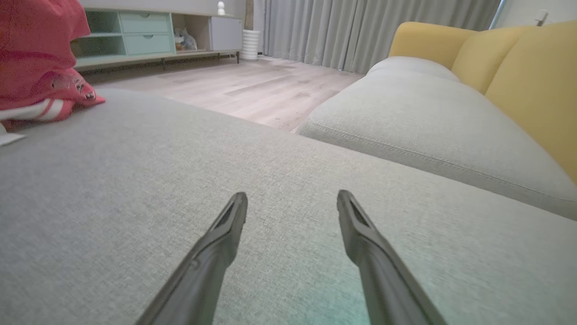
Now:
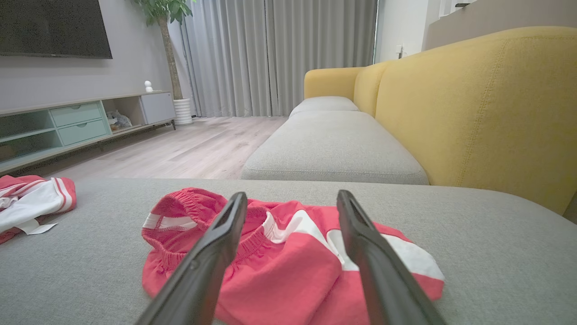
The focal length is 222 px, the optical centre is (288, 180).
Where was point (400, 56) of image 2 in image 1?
[540, 24]
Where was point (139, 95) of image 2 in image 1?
[209, 16]
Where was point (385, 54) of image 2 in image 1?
[513, 20]
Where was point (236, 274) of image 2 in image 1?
out of view
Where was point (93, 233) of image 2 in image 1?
[51, 167]
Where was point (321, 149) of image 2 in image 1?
[425, 121]
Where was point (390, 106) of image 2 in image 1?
[523, 86]
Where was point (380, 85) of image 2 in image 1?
[509, 55]
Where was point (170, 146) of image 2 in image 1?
[229, 79]
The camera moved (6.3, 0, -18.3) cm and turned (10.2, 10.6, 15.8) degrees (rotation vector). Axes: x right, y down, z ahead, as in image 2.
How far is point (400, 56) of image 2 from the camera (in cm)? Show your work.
In image 1: (540, 24)
Lens distortion: too large to triangulate
Depth ≈ 199.5 cm
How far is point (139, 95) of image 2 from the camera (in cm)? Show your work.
In image 1: (209, 16)
Lens distortion: small
Without the rotation = (209, 16) rotated by (-10.2, -10.6, -15.8) degrees = (132, 89)
Parallax in x = 132 - 139 = -7 px, too small to triangulate
Depth ≈ 238.3 cm
